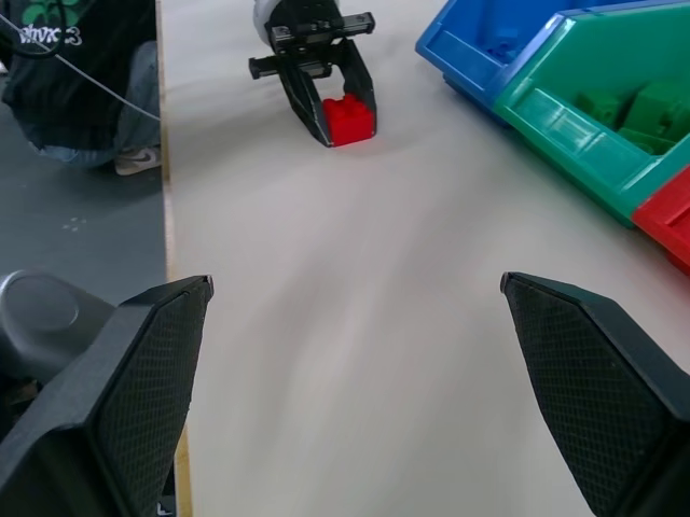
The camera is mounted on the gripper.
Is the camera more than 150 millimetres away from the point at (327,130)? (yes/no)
Yes
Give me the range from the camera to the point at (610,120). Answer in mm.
263 millimetres
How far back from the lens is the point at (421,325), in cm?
18.4 centimetres
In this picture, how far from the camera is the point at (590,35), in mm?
249 millimetres
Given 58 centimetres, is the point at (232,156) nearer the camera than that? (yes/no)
Yes
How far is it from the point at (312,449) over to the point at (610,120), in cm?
26.2 centimetres
